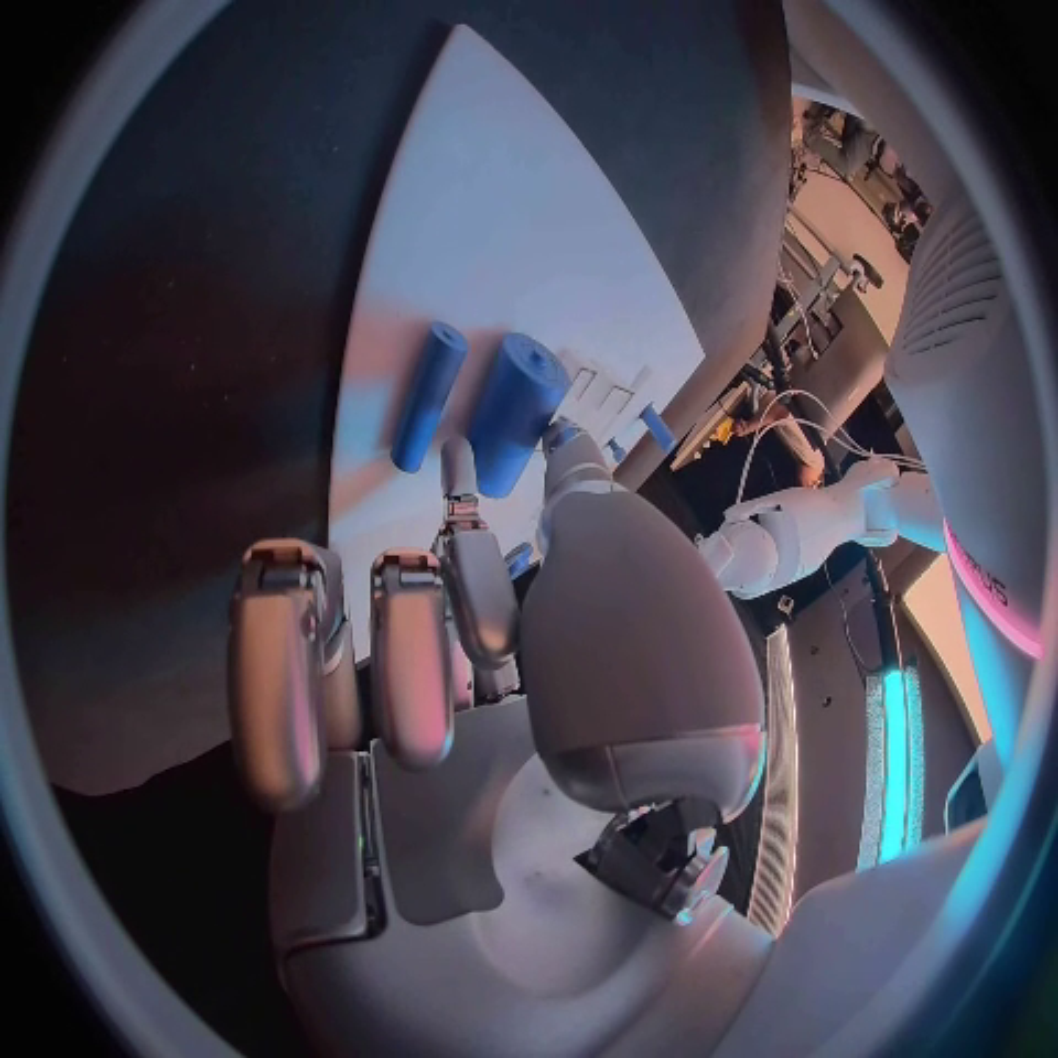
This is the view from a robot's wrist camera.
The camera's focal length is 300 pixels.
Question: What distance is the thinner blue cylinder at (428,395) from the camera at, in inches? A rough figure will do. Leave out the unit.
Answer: 4

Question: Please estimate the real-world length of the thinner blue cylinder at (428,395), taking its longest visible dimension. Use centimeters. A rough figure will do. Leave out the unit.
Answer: 5

